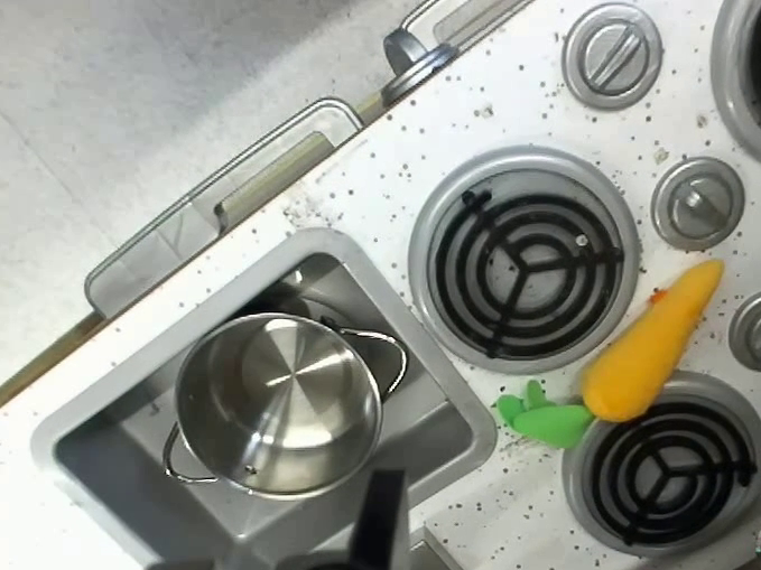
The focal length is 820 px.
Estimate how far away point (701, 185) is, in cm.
46.5
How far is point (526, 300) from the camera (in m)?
0.489
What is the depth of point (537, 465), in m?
0.537
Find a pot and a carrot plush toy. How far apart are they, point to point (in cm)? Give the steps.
Pot: at (281, 404), depth ~ 53.3 cm
Carrot plush toy: at (647, 353), depth ~ 47.9 cm
Difference in the image plane ~ 22.9 cm
Depth difference = 53.3 - 47.9 = 5.4 cm
Straight-line distance = sqrt(difference in the image plane**2 + depth difference**2) = sqrt(22.9**2 + 5.4**2) = 23.5 cm
